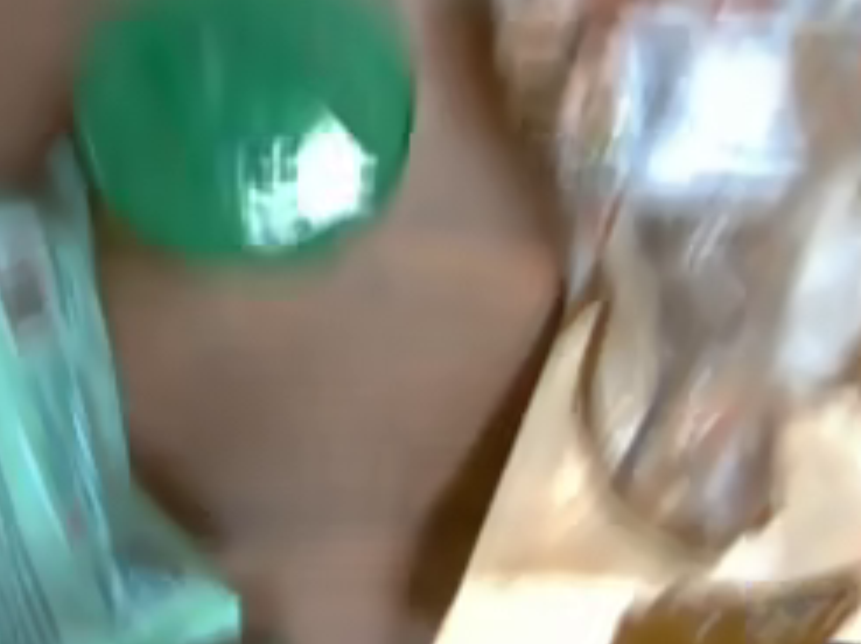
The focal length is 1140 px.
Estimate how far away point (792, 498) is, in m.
0.287
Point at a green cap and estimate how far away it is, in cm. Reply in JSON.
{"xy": [246, 71], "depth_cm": 21.1}
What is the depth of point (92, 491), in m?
0.274
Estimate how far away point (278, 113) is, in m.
0.213
